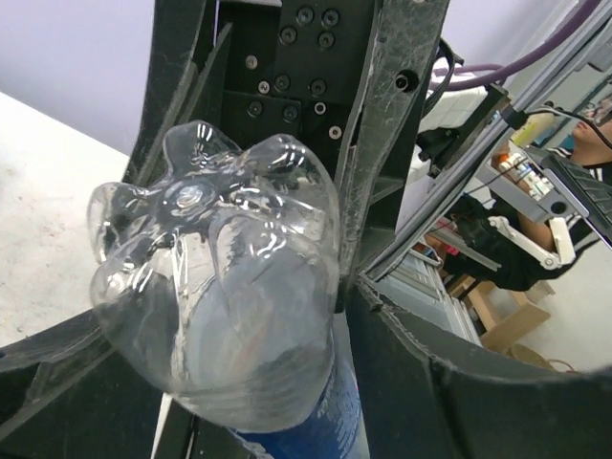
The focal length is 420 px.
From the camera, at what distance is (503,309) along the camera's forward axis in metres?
2.585

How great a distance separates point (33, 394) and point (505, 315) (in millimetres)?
2808

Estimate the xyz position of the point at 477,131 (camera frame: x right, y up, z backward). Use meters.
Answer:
(0.203, 0.116, -0.508)

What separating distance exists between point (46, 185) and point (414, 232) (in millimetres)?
654

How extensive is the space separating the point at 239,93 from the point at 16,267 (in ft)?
1.412

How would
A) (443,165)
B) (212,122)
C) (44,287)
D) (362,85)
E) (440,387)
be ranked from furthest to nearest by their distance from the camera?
(443,165), (44,287), (212,122), (362,85), (440,387)

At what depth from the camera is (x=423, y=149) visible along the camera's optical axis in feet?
1.696

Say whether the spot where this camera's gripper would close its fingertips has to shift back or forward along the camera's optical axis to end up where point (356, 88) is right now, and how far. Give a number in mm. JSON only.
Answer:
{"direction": "forward", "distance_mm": 19}

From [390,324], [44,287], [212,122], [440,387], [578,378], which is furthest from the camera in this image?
[44,287]

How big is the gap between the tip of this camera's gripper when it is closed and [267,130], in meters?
0.065

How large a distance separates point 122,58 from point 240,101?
0.641 meters

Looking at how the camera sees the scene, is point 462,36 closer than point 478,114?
No

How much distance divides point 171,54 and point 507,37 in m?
0.750

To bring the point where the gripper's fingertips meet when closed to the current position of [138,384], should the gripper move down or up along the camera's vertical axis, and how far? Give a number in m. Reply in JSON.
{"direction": "down", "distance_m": 0.022}

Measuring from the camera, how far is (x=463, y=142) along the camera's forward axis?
0.507 meters

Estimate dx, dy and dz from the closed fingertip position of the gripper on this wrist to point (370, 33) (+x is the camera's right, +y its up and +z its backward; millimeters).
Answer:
(41, 93, -11)

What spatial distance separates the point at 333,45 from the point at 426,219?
70.1cm

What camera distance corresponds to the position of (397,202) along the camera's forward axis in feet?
0.578

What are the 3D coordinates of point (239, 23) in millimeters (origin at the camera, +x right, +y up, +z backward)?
(-27, 83, -166)

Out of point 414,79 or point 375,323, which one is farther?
point 414,79

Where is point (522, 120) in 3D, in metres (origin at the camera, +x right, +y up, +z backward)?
(0.368, 0.187, -0.735)

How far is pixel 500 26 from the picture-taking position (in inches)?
28.29

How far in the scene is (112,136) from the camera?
763 mm

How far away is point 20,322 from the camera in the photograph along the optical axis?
16.15 inches

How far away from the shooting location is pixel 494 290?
2688 millimetres

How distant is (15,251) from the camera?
0.467 meters
